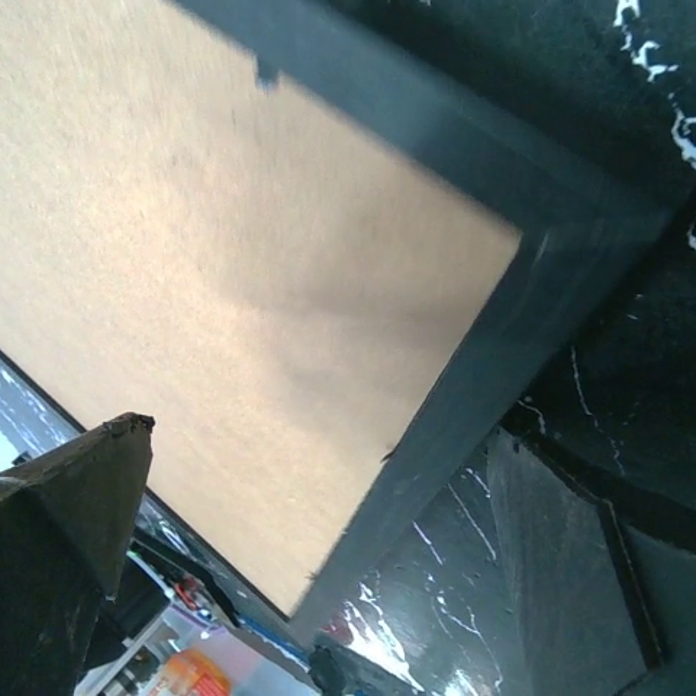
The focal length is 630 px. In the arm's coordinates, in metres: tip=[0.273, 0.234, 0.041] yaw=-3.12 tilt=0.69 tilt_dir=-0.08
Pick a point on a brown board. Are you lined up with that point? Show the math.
Brown board: at (215, 264)
Where the gripper would land, going straight down: (379, 365)
Gap right in the picture: about -0.058 m
Gap up in the picture: about 0.006 m
Picture right, in the arm's axes = (cos(yaw), sin(yaw)) = (cos(-3.12), sin(-3.12)) = (-1.000, -0.022)
Picture up, in the arm's axes = (-sin(yaw), cos(yaw)) = (0.022, -1.000)
Move = gap right * picture right + gap up * picture up = -0.058 * (-1.000, -0.022) + 0.006 * (0.022, -1.000) = (0.058, -0.005) m
New position = tip + move = (0.273, 0.234) + (0.058, -0.005) = (0.331, 0.229) m
Distance to move = sqrt(0.058^2 + (-0.005)^2) = 0.058 m
Lined up (within 0.02 m)? 0.058 >= 0.02, so no
